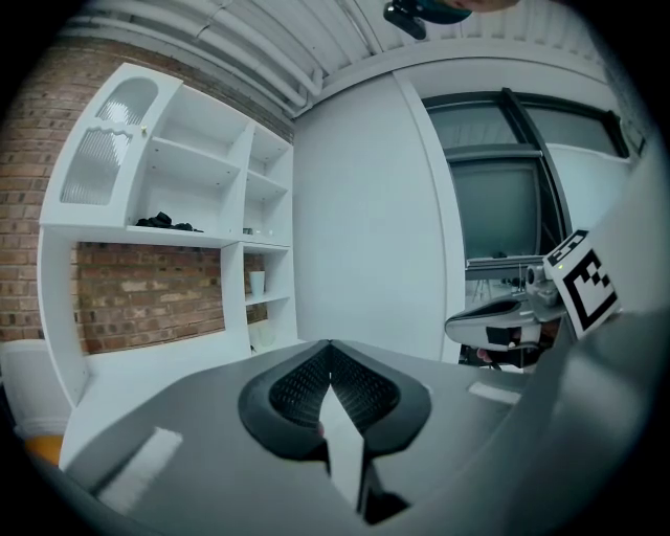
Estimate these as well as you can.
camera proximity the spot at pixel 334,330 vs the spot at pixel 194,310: The spot at pixel 194,310.
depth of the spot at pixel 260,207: 36.7 inches.
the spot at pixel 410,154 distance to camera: 32.1 inches.
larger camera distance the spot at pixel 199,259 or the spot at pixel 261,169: The spot at pixel 261,169.
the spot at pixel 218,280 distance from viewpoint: 30.0 inches.
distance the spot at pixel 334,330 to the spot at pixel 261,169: 48.8 inches.
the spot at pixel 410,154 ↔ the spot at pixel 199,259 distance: 53.8 inches.
